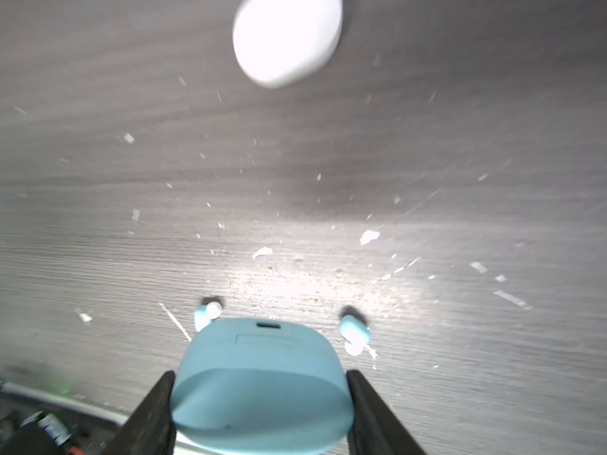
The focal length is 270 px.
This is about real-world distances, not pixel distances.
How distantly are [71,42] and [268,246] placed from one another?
21.2 cm

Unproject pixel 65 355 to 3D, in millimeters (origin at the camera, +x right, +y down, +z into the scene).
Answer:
(-264, 133, 253)

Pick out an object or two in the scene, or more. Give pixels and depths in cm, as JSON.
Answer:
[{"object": "light-blue charging case", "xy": [260, 403], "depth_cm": 8.2}, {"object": "desk", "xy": [64, 199], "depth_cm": 21.1}]

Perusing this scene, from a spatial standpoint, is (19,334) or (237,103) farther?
(19,334)

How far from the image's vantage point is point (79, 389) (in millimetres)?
261

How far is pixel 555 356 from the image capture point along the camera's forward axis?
0.185 m

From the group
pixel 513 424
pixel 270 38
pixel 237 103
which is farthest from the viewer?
pixel 513 424

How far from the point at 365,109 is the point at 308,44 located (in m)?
0.049

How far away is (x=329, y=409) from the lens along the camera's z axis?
87mm

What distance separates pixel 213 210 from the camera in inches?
7.64

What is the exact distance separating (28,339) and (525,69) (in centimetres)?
48.3

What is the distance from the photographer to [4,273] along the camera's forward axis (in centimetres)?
24.3

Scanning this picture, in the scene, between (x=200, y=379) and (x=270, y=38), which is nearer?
(x=200, y=379)

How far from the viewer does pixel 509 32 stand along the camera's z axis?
154mm

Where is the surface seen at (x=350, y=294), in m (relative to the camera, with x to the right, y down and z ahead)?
(0.031, 0.045, 0.193)

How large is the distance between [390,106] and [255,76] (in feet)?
0.264

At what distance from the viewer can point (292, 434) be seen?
8.6 cm

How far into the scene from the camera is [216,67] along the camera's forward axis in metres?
0.173
